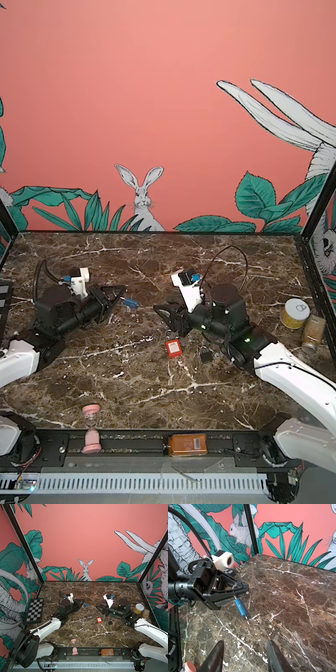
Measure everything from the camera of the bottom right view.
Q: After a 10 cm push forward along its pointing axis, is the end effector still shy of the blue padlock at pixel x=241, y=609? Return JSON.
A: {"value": false}
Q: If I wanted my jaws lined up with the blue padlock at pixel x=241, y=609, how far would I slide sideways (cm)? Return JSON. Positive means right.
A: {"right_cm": -0.3}
